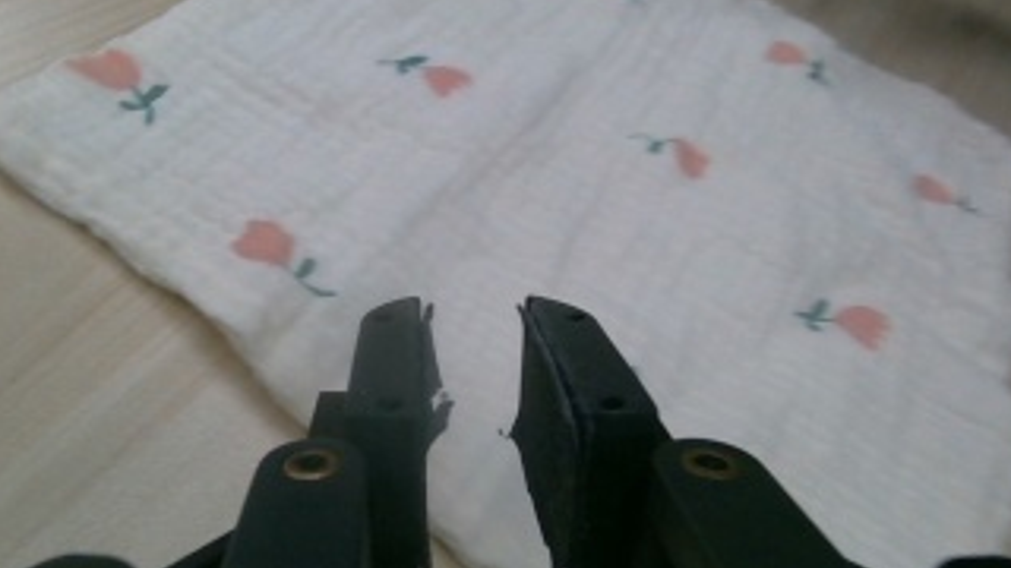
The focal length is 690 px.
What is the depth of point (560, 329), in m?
0.095
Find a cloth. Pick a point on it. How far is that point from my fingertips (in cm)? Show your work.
Where the fingertips would meet: at (466, 358), depth: about 11.4 cm
Cloth: at (469, 121), depth: about 21.4 cm
Ahead = object depth - fingertip depth = 21.4 - 11.4 = 10.0 cm
Right of the fingertips: about 0.9 cm
Down from the fingertips: about -6.7 cm
Distance = sqrt(ahead^2 + right^2 + down^2) = sqrt(10.0^2 + 0.9^2 + (-6.7)^2) = 12.1 cm
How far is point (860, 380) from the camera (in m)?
0.194
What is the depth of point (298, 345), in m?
0.160
